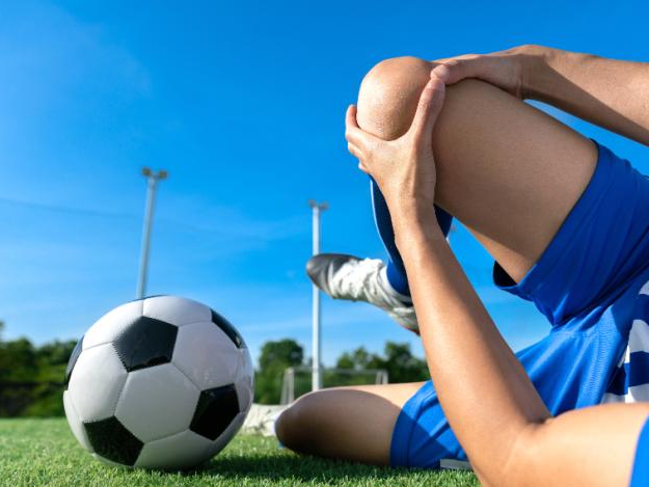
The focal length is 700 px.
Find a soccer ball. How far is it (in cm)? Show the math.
Pixel: (158, 383)
Edge pixels: (64, 412), (249, 358)
Apparent size = √((249 - 64)² + (412 - 358)²) = 193 px
Physical size ≈ 23.7 cm
Distance from the camera = focal length × physical size / apparent size = 700 × 23.7 / 193 = 86.0 cm
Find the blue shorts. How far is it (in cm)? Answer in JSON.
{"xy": [577, 300], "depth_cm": 73.7}
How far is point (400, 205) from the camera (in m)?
0.66
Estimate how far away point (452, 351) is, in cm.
55.0
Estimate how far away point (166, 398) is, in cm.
85.2
